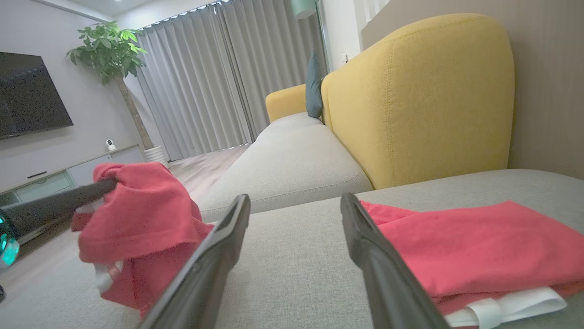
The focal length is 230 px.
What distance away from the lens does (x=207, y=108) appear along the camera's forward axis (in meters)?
3.719

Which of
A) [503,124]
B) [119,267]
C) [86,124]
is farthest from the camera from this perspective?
[86,124]

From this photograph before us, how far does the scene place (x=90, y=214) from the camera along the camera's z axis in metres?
0.191

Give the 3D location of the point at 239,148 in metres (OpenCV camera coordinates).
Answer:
(-0.843, -0.544, 3.610)

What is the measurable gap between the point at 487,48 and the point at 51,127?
10.682 ft

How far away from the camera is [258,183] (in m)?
0.699

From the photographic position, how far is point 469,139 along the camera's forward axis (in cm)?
50.2

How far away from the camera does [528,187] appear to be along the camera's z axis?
339 mm

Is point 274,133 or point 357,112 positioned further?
point 274,133

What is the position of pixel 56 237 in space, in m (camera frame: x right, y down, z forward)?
(-1.952, 0.458, 1.771)

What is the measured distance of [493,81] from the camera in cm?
45.7

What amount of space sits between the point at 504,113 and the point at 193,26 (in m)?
4.072

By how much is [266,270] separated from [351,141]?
27.36 inches

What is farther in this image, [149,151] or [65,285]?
[149,151]

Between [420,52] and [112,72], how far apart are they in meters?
3.731

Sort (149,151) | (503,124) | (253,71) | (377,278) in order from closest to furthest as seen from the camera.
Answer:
(377,278), (503,124), (149,151), (253,71)

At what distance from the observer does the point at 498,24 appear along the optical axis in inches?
17.30

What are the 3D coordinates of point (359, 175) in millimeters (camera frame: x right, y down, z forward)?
(198, -20, 659)

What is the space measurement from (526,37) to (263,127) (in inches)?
140.24

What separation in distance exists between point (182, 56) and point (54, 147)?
2176 millimetres

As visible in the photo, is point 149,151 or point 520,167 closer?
point 520,167

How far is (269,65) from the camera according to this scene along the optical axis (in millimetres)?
3487

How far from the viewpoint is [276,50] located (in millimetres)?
3407
